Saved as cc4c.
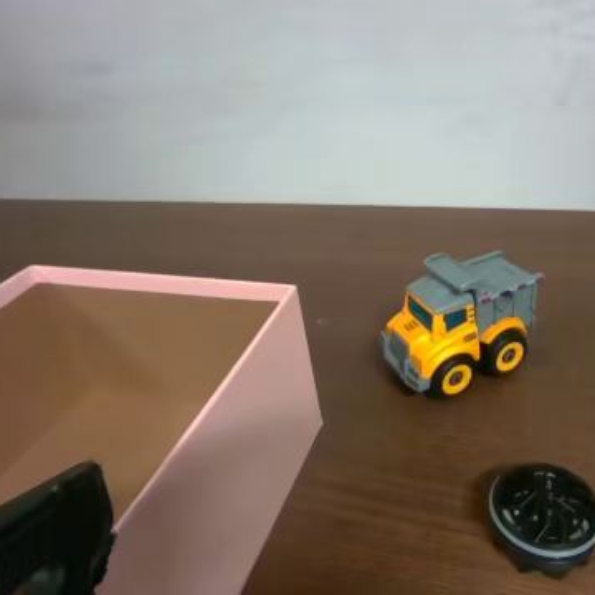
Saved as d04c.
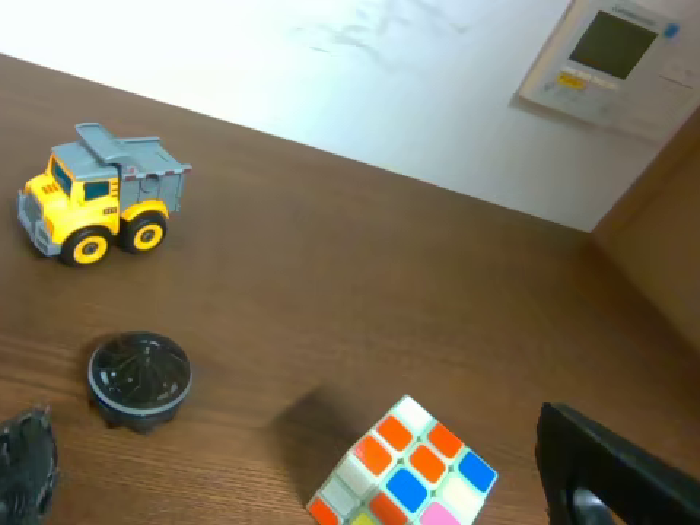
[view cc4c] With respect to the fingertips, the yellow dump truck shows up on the right side of the frame.
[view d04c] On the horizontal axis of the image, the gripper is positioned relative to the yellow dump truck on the right.
